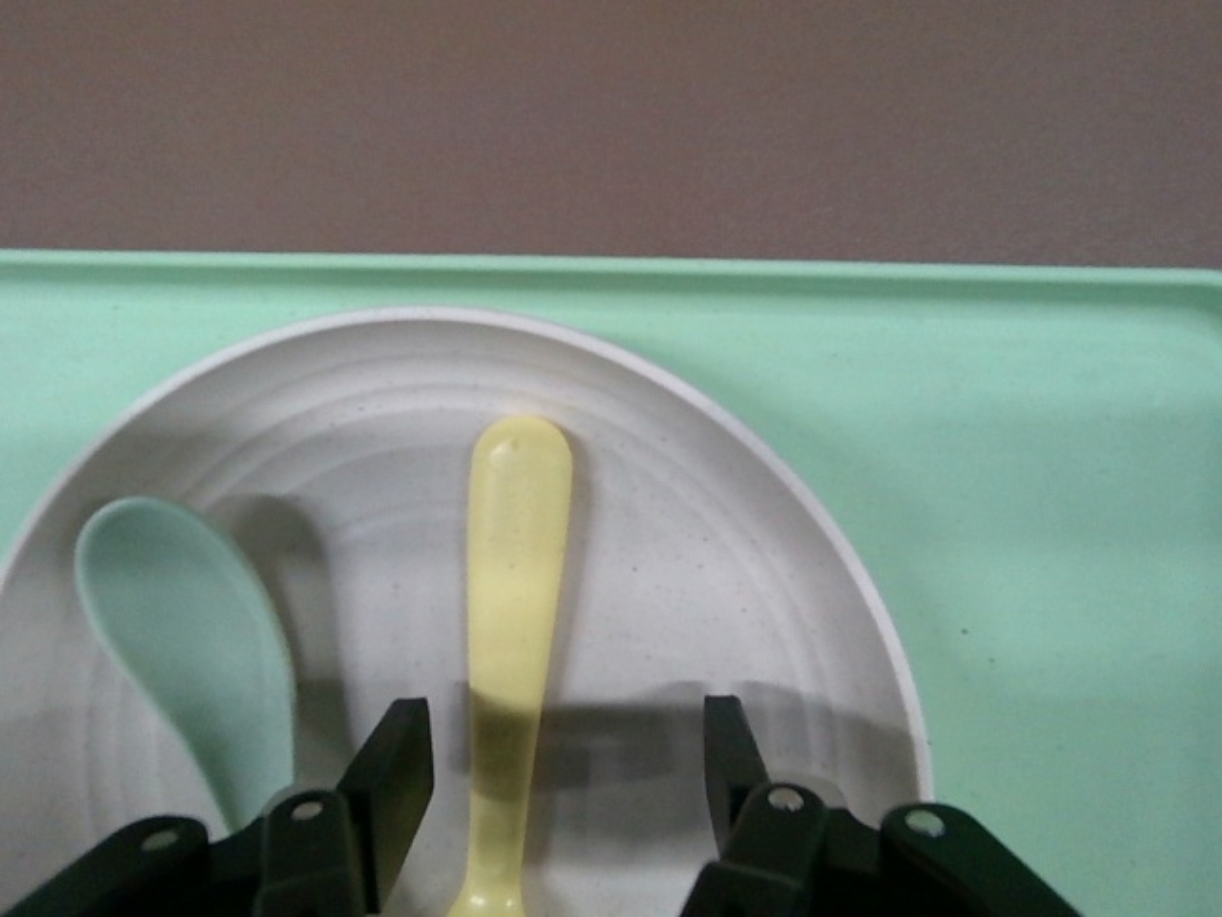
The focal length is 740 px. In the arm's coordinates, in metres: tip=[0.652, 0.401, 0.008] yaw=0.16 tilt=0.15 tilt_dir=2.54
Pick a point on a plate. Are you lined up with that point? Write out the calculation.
Plate: pixel (319, 438)
Going straight down, the gripper lands at: (567, 730)
Offset right in the picture ≈ -0.052 m
Offset up in the picture ≈ 0.065 m
Picture right, in the arm's axes = (cos(yaw), sin(yaw)) = (cos(0.16), sin(0.16)) = (0.987, 0.159)
Picture up, in the arm's axes = (-sin(yaw), cos(yaw)) = (-0.159, 0.987)
Move = offset right × picture right + offset up × picture up = -0.052 × (0.987, 0.159) + 0.065 × (-0.159, 0.987) = (-0.062, 0.056) m
Goal = tip + move = (0.652, 0.401) + (-0.062, 0.056) = (0.590, 0.457) m
Length of the move = √((-0.062)² + 0.056²) = 0.084 m
Lined up (within 0.02 m)? 0.084 ≥ 0.02, so no
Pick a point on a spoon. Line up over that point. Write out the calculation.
Spoon: pixel (176, 602)
Going straight down, the gripper lands at: (567, 730)
Offset right in the picture ≈ -0.078 m
Offset up in the picture ≈ 0.032 m
Picture right, in the arm's axes = (cos(yaw), sin(yaw)) = (cos(0.16), sin(0.16)) = (0.987, 0.159)
Picture up, in the arm's axes = (-sin(yaw), cos(yaw)) = (-0.159, 0.987)
Move = offset right × picture right + offset up × picture up = -0.078 × (0.987, 0.159) + 0.032 × (-0.159, 0.987) = (-0.082, 0.019) m
Goal = tip + move = (0.652, 0.401) + (-0.082, 0.019) = (0.570, 0.420) m
Length of the move = √((-0.082)² + 0.019²) = 0.084 m
Already lined up (within 0.02 m)? 0.084 ≥ 0.02, so no
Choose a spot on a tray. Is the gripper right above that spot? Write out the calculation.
Tray: pixel (1003, 430)
Going straight down, the gripper lands at: (567, 730)
Offset right in the picture ≈ 0.095 m
Offset up in the picture ≈ 0.066 m
Picture right, in the arm's axes = (cos(yaw), sin(yaw)) = (cos(0.16), sin(0.16)) = (0.987, 0.159)
Picture up, in the arm's axes = (-sin(yaw), cos(yaw)) = (-0.159, 0.987)
Move = offset right × picture right + offset up × picture up = 0.095 × (0.987, 0.159) + 0.066 × (-0.159, 0.987) = (0.083, 0.080) m
Goal = tip + move = (0.652, 0.401) + (0.083, 0.080) = (0.735, 0.481) m
Length of the move = √(0.083² + 0.080²) = 0.115 m
Lined up (within 0.02 m)? 0.115 ≥ 0.02, so no
